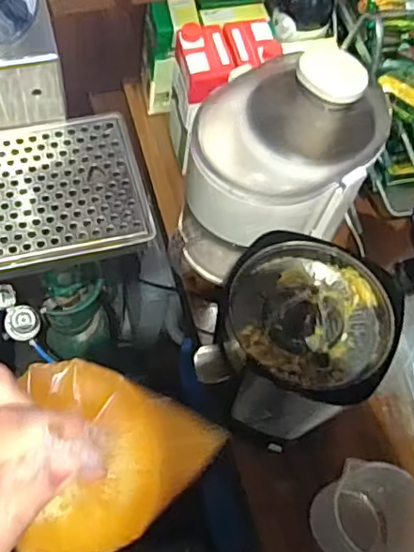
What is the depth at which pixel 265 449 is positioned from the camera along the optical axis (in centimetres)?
71.2

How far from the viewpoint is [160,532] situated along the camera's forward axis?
135.8cm

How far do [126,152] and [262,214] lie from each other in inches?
6.47

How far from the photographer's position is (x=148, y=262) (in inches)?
49.18

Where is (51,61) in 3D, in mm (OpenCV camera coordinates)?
(-148, -203, 532)

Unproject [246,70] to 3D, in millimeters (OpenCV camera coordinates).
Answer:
(42, -240, 690)

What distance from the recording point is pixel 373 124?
0.687 m

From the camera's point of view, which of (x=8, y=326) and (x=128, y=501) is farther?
(x=8, y=326)

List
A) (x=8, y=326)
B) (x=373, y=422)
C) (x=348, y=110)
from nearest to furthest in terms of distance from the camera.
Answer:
(x=348, y=110) → (x=373, y=422) → (x=8, y=326)

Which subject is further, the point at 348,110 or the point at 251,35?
the point at 251,35

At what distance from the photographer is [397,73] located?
712mm

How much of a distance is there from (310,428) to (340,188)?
28.0 centimetres

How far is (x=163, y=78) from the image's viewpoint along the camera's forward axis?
0.870 m

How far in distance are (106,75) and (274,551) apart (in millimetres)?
752

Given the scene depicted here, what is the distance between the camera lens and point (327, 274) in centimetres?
62.0

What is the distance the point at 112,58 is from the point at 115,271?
538 mm

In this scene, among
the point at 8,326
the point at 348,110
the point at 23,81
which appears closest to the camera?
the point at 23,81

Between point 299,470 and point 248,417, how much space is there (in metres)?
0.084

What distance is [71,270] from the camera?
951 millimetres

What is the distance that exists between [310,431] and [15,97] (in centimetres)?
50.1

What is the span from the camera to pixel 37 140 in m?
0.588

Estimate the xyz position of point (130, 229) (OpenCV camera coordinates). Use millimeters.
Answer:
(-78, -46, 566)
